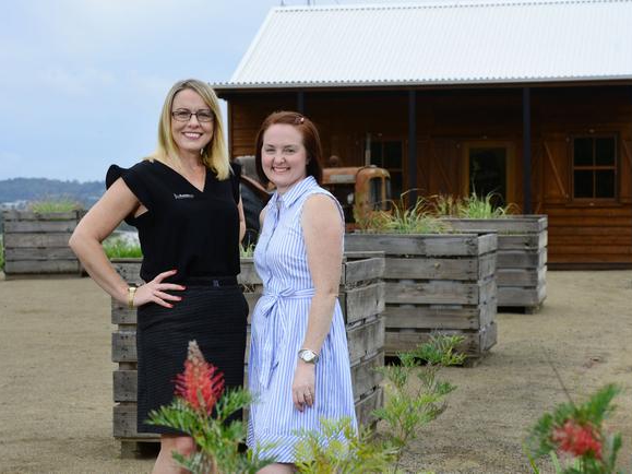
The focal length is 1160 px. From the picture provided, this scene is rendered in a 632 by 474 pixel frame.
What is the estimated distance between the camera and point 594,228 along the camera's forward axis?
20.1 meters

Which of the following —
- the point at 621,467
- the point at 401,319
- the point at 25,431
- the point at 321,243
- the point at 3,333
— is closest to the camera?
the point at 321,243

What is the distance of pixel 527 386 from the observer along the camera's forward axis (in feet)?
25.5

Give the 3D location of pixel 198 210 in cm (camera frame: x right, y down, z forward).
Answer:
(-36, -8, 355)

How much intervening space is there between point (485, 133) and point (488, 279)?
39.7ft

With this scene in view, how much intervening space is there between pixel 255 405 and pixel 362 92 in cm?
1767

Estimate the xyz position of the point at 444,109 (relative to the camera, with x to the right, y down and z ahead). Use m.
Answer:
(2.31, -2.29, 20.90)

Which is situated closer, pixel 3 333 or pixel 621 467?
pixel 621 467

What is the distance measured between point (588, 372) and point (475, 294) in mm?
978

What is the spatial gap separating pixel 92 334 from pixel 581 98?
39.4 ft

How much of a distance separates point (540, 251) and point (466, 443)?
6.32 metres

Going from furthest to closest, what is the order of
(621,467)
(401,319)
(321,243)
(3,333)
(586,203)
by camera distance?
1. (586,203)
2. (3,333)
3. (401,319)
4. (621,467)
5. (321,243)

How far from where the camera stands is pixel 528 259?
11.8 meters

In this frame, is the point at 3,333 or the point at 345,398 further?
the point at 3,333

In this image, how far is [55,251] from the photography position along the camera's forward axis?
1818 cm

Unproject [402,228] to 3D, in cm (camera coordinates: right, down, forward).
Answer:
(70, -7, 940)

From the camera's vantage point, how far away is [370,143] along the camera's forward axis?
69.2 feet

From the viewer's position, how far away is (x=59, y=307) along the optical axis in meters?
13.7

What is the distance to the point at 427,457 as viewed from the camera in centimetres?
564

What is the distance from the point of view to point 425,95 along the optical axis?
68.1 feet

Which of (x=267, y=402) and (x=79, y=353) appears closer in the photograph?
(x=267, y=402)

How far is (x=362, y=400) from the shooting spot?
5.79 meters

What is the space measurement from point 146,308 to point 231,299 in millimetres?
265
